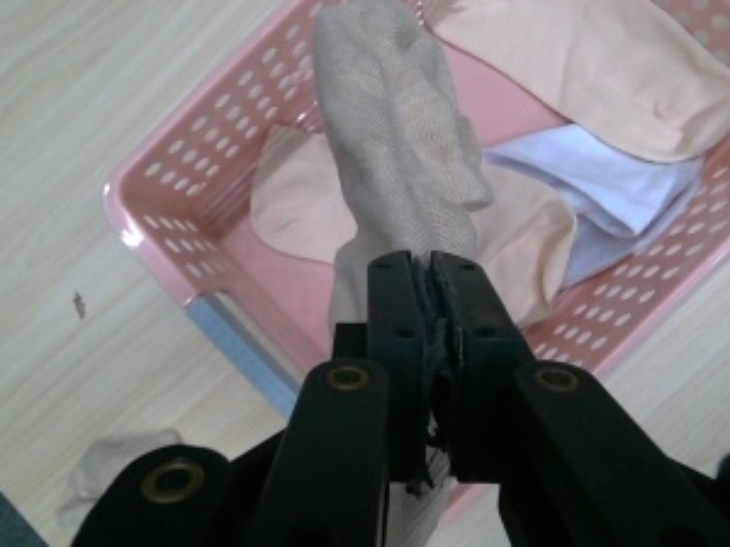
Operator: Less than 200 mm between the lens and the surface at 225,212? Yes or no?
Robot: No.
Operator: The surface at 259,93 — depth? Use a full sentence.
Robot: From the lens, the surface at 259,93 is about 266 mm away.
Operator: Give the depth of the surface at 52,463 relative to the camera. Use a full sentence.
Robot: From the viewpoint of this photo, the surface at 52,463 is 322 mm away.
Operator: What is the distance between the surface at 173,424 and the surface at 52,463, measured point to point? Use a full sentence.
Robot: The surface at 52,463 lies at a distance from the surface at 173,424 of about 79 mm.
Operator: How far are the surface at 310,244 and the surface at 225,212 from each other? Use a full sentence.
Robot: The straight-line distance between the surface at 310,244 and the surface at 225,212 is 54 mm.
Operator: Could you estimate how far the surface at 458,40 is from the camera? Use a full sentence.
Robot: Seen from the camera, the surface at 458,40 lies at a depth of 304 mm.
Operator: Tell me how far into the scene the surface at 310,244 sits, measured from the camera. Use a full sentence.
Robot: Looking through the camera, the surface at 310,244 is about 306 mm away.
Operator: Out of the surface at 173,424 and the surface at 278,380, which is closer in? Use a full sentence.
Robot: Out of the surface at 173,424 and the surface at 278,380, closest to the camera is the surface at 278,380.
